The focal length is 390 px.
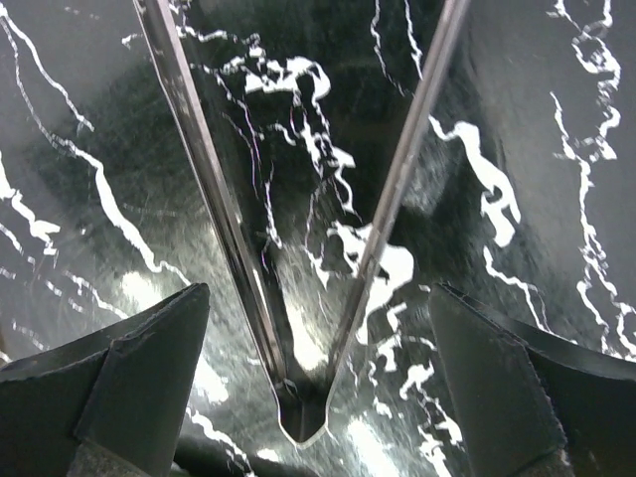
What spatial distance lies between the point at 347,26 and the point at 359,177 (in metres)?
0.053

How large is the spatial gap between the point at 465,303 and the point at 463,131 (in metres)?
0.066

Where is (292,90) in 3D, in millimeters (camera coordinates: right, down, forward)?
(-11, -56, 144)

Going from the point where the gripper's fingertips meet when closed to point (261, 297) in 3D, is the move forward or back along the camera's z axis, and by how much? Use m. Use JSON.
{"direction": "forward", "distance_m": 0.026}

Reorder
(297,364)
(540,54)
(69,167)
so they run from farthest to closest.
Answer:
1. (297,364)
2. (69,167)
3. (540,54)

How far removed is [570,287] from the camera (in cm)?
16.3

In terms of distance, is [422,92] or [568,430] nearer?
[568,430]

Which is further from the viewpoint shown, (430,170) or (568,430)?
(430,170)

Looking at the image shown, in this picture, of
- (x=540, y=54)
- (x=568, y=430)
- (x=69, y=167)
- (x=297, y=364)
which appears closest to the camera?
(x=568, y=430)

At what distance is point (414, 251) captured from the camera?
162mm

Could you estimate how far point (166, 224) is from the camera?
16.6 cm

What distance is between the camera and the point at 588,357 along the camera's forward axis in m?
0.079

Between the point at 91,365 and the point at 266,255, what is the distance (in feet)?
0.313

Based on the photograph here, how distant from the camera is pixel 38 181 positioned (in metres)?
0.164

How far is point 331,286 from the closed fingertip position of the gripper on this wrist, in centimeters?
2.2

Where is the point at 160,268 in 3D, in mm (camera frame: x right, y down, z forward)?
(-72, 12, 174)

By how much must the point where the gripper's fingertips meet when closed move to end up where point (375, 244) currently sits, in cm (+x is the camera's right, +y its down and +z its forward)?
(2.4, -1.8, 1.3)

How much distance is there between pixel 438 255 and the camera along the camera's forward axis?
16.2cm

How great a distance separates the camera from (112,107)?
151 millimetres

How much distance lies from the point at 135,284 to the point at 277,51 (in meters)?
0.119

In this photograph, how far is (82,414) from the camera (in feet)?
0.239

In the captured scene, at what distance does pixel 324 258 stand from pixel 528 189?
85 millimetres

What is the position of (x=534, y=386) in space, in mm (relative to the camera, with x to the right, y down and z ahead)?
(42, 29, 77)

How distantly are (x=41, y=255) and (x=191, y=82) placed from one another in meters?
0.108

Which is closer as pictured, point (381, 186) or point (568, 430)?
point (568, 430)

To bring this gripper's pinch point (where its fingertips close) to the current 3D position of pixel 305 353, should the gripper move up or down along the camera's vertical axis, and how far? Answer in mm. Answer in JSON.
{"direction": "down", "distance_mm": 33}

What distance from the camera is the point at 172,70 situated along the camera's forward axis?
144 mm
